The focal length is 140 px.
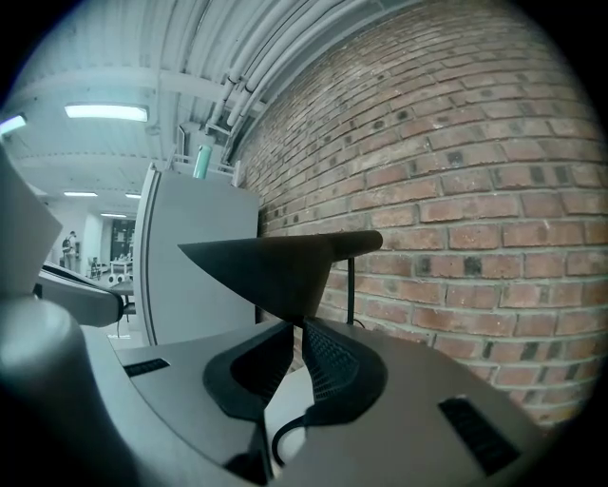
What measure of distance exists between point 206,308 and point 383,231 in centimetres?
72.2

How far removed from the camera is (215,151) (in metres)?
1.532

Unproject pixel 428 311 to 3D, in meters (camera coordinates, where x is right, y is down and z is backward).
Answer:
(0.274, 0.144, -0.236)

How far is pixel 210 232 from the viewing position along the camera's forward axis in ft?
1.845

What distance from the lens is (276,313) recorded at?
98 mm

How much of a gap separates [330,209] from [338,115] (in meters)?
0.396

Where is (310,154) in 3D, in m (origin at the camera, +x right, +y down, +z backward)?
(0.031, -0.388, -0.552)

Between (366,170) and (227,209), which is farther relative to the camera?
(227,209)

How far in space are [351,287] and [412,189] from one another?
272mm

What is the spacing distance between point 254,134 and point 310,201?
4.077 ft

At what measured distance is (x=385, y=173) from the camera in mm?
327

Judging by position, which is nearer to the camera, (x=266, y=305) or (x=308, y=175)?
(x=266, y=305)

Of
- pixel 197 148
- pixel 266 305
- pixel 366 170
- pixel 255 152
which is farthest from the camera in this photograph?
pixel 197 148

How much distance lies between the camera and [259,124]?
43.37 inches

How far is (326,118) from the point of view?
1.606 ft

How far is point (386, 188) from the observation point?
0.327 m

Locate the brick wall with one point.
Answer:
(474, 190)

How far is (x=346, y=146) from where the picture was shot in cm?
41.9
